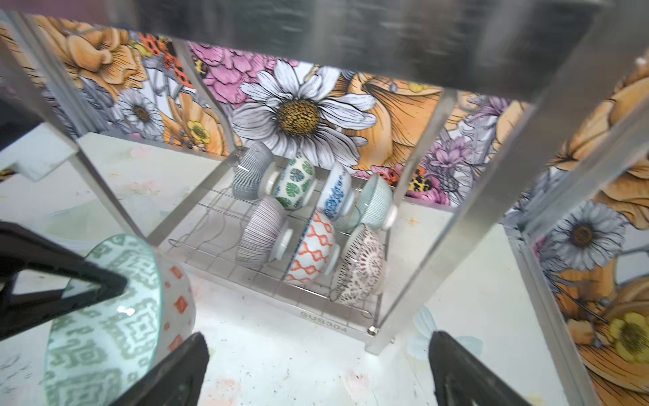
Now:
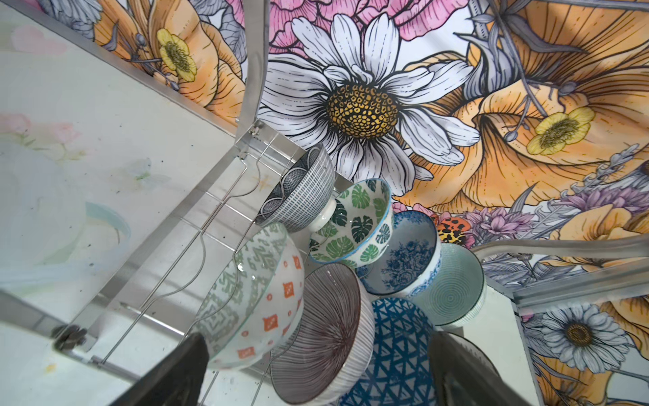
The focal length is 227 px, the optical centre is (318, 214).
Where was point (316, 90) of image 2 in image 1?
[268, 116]
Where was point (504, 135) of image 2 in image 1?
[389, 89]
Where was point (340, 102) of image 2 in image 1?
[283, 117]
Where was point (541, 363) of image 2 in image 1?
[559, 279]
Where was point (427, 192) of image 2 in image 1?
[372, 153]
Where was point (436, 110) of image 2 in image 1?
[337, 95]
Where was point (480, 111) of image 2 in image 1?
[361, 82]
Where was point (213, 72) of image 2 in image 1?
[217, 132]
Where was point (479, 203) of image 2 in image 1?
[413, 145]
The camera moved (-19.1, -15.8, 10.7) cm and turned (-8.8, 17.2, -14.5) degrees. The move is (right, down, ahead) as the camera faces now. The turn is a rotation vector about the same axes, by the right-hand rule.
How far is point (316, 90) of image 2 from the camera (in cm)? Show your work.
In image 1: (268, 116)
Lens distortion: small, but non-square pixels can throw off triangulation
Depth by eye ~ 32.9 cm
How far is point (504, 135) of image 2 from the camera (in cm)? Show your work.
In image 1: (389, 89)
Lens distortion: small, but non-square pixels can throw off triangulation
Depth by eye ~ 31.1 cm
